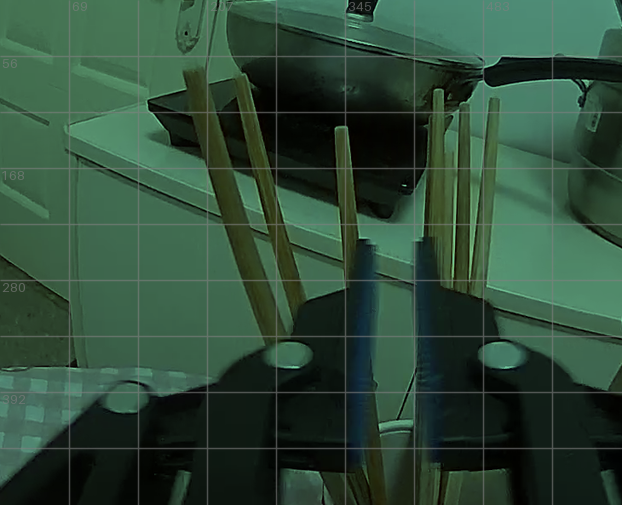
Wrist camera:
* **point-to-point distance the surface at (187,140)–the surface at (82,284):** 214 mm
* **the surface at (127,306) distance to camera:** 549 mm
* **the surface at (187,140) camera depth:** 518 mm
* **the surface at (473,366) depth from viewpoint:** 80 mm
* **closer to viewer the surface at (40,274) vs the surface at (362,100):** the surface at (362,100)
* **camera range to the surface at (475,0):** 732 mm
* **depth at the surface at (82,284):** 570 mm
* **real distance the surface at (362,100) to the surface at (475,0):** 386 mm
